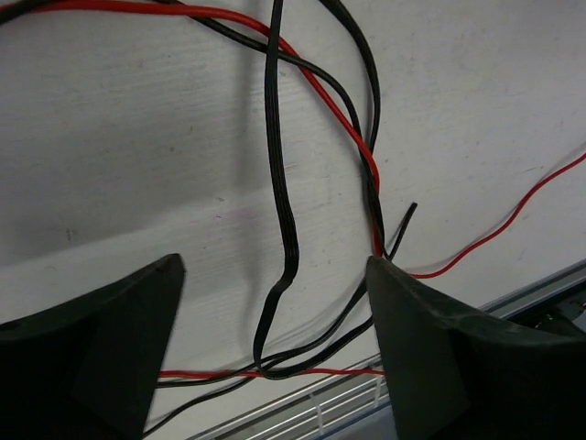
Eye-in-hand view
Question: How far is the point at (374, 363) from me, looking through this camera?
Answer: 33.4 cm

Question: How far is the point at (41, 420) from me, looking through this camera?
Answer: 7.0 cm

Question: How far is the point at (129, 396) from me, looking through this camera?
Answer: 10.3 cm

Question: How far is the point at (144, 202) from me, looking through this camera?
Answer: 15.9 cm

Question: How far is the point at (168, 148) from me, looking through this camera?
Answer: 15.1 cm

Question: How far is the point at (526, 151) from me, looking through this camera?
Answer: 25.2 cm

